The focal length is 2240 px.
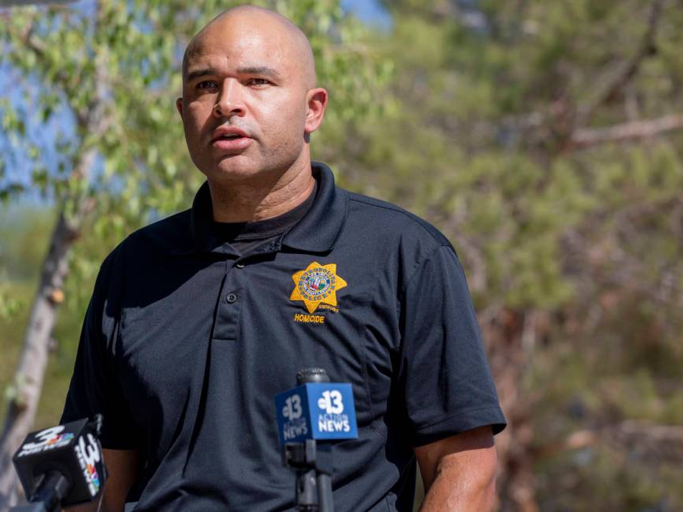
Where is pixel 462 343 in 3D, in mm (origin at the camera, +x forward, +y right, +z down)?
(5140, 277, 201)

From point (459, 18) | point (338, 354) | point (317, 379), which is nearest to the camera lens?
point (317, 379)

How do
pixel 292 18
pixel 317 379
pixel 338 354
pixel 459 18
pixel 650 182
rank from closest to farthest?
pixel 317 379 → pixel 338 354 → pixel 292 18 → pixel 650 182 → pixel 459 18

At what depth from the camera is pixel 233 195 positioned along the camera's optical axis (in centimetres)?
559

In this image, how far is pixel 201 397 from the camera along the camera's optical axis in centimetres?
517

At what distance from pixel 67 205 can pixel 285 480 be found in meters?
9.26

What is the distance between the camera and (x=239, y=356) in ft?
16.9

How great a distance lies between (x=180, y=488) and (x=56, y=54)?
8.85 meters

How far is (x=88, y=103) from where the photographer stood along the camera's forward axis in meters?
14.7

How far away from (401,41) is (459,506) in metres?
26.3

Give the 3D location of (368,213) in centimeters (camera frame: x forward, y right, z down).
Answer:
(559, 7, -11)

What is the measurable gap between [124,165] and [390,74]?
293cm

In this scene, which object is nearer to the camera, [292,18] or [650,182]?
[292,18]

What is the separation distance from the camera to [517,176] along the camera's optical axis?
1052 inches

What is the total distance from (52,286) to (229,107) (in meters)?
10.4

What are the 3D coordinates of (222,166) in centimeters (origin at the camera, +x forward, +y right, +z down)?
(542, -29, -22)

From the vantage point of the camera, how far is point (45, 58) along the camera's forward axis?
14.1 m

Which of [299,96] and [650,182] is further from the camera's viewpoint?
[650,182]

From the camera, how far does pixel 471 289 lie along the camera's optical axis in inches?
974

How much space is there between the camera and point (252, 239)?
5.55 metres

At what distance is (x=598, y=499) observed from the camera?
39.1m

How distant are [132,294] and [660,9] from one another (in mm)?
21147

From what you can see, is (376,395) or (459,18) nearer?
(376,395)
